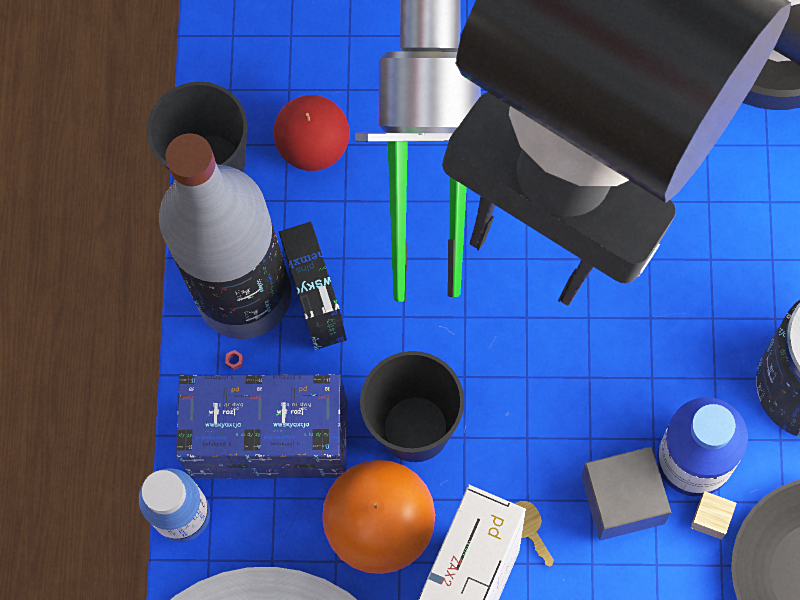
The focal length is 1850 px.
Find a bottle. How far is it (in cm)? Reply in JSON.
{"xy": [174, 505], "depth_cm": 133.5}
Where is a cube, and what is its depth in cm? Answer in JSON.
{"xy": [625, 493], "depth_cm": 136.6}
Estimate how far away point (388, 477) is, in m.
1.356
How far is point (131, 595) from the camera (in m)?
2.109
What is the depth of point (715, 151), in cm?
149.7
